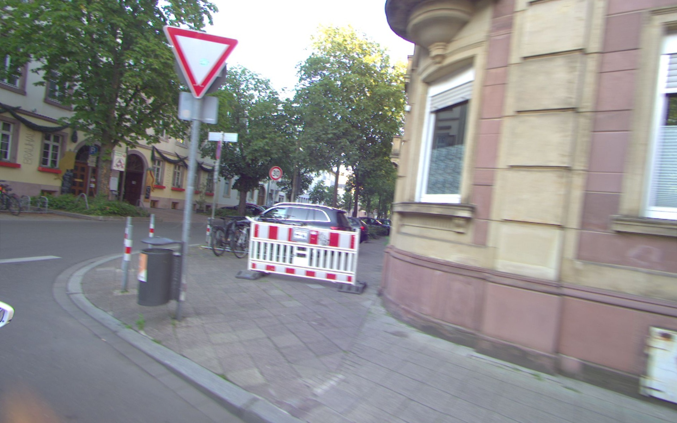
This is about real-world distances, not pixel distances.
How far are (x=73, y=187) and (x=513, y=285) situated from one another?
24961 millimetres

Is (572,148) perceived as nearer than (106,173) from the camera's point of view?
Yes

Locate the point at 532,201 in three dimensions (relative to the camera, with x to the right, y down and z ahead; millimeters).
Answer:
(2144, -208, 3869)

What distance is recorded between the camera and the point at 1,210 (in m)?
13.0

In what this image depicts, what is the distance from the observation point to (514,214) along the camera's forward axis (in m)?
3.97

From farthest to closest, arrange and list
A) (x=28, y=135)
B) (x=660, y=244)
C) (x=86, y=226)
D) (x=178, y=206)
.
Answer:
(x=178, y=206), (x=28, y=135), (x=86, y=226), (x=660, y=244)

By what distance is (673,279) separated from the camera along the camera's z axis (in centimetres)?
328

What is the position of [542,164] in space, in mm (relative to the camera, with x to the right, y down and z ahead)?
(2229, -598, 3823)

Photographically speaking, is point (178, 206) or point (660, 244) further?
point (178, 206)

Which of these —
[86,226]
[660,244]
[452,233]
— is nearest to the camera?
[660,244]

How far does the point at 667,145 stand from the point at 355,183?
37.8 meters

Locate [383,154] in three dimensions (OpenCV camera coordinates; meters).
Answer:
(3.33, -4.87, 26.41)

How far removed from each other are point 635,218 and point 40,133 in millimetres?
24634

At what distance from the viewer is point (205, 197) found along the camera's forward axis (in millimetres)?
33484

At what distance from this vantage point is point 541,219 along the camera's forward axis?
381cm

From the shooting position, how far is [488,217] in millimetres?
4268

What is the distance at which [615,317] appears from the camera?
3454 millimetres

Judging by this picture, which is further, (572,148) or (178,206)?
(178,206)

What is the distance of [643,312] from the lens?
3.35m

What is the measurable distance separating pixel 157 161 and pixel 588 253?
29.3 m

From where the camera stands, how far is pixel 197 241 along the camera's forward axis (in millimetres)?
12220

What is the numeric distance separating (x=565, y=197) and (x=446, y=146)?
94.2 inches

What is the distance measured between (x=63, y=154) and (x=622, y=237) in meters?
25.1
